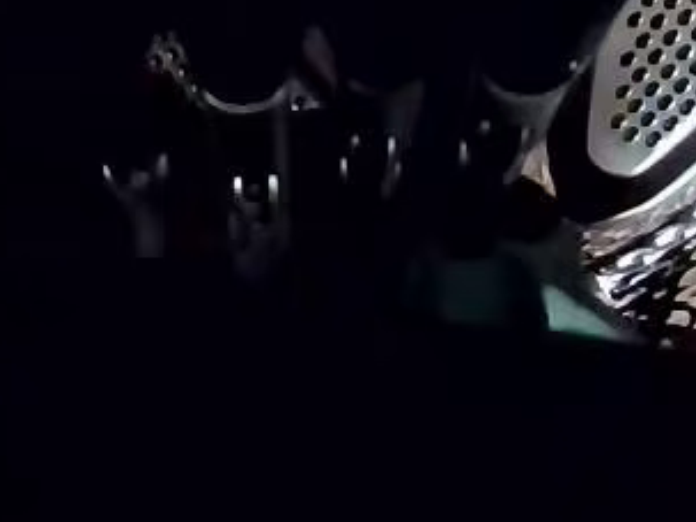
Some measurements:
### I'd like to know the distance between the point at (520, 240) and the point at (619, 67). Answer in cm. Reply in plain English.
The 3D distance between the point at (520, 240) and the point at (619, 67) comes to 43.2 centimeters.

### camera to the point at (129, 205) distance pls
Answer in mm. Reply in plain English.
The estimated depth of the point at (129, 205) from the camera is 74 millimeters.

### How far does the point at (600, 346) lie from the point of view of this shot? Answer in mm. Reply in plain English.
The point at (600, 346) sits 100 millimeters from the camera.

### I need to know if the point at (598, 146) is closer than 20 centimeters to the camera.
no

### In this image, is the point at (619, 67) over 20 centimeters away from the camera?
yes

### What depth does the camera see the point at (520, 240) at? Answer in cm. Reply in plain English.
The point at (520, 240) lies at roughly 12.7 centimeters from the camera.

